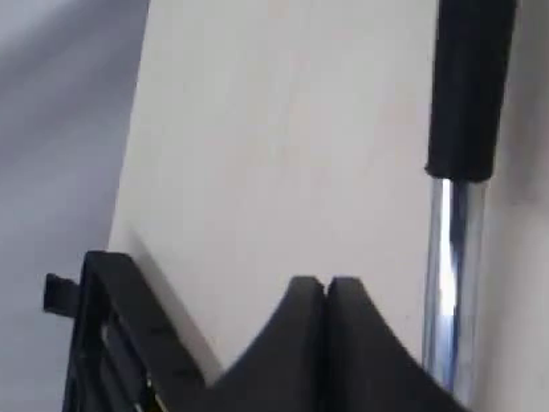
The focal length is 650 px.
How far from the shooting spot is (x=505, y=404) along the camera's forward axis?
17.7cm

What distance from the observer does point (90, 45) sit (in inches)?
32.99

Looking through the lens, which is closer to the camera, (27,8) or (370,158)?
(370,158)

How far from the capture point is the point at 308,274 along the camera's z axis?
26.2cm

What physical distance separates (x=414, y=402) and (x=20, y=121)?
0.851 m

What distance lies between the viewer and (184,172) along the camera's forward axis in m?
0.373

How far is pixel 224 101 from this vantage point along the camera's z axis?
33.1cm

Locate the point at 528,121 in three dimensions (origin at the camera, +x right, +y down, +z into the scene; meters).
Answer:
(0.067, -0.023, 0.170)

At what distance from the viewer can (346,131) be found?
9.46 inches

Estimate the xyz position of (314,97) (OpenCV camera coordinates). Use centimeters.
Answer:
(1.6, -4.4, 25.9)

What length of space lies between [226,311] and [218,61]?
0.128m

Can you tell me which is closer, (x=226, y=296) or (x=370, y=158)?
(x=370, y=158)

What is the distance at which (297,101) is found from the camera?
27.0cm

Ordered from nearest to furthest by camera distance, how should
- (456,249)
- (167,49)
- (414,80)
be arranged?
1. (456,249)
2. (414,80)
3. (167,49)

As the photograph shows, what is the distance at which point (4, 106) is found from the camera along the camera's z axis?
83.1cm

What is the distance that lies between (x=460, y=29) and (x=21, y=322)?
944 millimetres

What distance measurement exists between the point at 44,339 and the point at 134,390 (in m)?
0.688

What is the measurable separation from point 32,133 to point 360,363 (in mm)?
847

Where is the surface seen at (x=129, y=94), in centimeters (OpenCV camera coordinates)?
(-19.6, -15.1, 89.0)

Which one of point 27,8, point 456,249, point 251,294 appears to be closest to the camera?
point 456,249

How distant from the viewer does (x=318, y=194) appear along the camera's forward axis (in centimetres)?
25.6

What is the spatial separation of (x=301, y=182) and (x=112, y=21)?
0.649 metres
